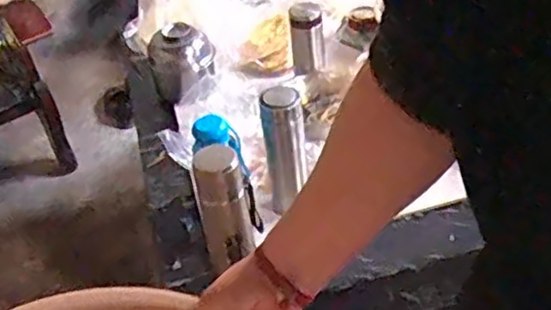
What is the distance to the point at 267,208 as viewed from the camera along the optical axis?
3.742 ft

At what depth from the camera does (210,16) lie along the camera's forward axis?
62.30 inches

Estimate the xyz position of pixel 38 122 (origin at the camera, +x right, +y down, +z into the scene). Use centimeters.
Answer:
(-96.1, -13.1, 264.8)

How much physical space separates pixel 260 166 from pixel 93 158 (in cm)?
140.8

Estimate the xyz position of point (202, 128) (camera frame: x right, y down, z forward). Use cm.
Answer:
(-11.1, -4.0, 99.1)

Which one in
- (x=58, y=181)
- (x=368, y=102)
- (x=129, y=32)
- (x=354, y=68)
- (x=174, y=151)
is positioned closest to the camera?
(x=368, y=102)

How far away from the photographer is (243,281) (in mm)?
619

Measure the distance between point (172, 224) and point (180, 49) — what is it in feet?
1.32

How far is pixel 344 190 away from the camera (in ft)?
1.97

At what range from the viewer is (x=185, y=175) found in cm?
126.8

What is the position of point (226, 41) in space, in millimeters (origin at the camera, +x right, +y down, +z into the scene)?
(-121, -282, 1609)

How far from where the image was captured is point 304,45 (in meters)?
1.36

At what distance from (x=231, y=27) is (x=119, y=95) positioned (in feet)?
3.74

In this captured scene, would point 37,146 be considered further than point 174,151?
Yes

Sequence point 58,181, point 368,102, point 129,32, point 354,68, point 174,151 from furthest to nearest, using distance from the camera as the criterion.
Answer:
1. point 58,181
2. point 129,32
3. point 354,68
4. point 174,151
5. point 368,102

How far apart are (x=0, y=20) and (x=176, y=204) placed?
156.5cm

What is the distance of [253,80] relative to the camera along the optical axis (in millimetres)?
1413

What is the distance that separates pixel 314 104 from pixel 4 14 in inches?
64.43

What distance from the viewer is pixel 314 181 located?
1.976ft

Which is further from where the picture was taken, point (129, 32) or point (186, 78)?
point (129, 32)

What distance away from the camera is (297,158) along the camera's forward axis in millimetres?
1044

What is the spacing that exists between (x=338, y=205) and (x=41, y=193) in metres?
2.02

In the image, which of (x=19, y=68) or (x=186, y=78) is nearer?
(x=186, y=78)
